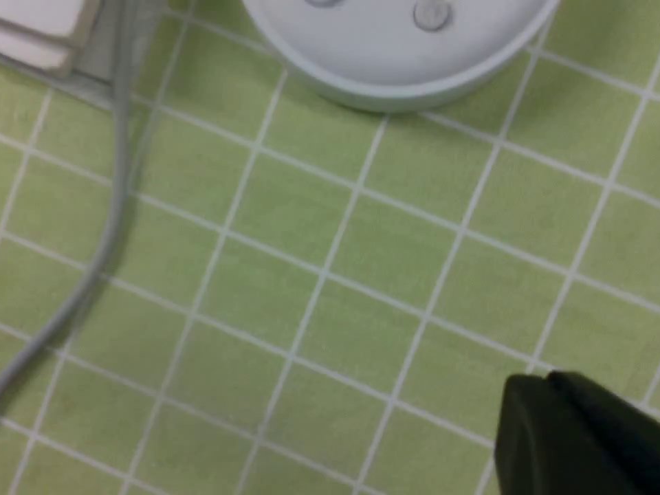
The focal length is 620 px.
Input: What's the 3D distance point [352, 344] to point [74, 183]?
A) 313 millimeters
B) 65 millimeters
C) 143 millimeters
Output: C
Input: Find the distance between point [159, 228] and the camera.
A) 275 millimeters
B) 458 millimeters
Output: A
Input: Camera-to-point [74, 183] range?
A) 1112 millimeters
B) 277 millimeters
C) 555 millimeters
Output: B
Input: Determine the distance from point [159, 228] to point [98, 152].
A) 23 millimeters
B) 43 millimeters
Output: B
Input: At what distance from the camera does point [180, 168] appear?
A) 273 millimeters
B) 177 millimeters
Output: A
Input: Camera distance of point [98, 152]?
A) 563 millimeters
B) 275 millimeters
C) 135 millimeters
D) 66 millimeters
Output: B
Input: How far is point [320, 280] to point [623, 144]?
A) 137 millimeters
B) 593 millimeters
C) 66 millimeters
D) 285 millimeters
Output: A
